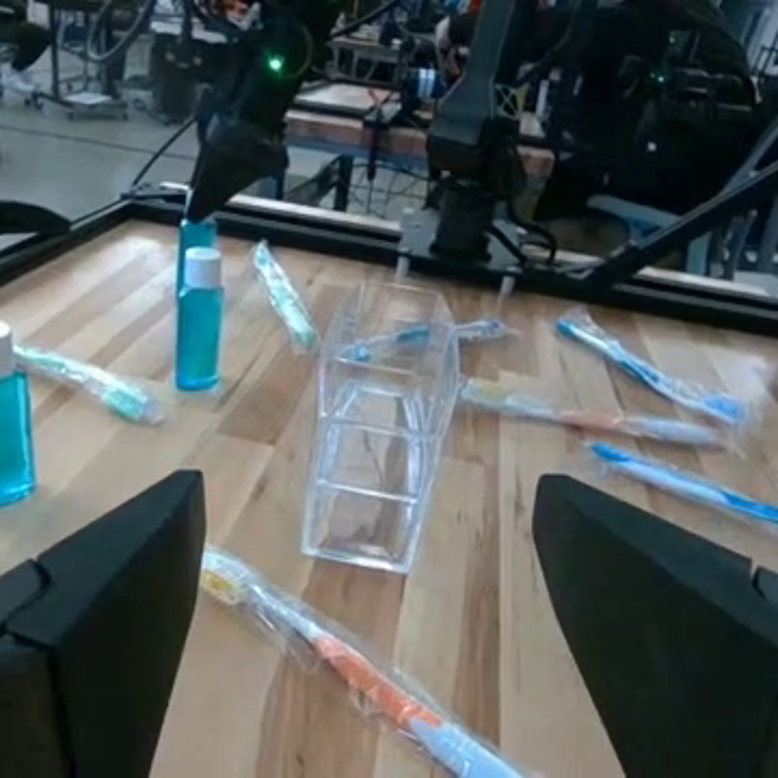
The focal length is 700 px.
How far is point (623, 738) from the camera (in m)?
0.08
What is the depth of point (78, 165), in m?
4.39
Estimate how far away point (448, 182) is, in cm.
70.6
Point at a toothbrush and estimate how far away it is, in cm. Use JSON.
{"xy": [582, 331], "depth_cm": 62.7}
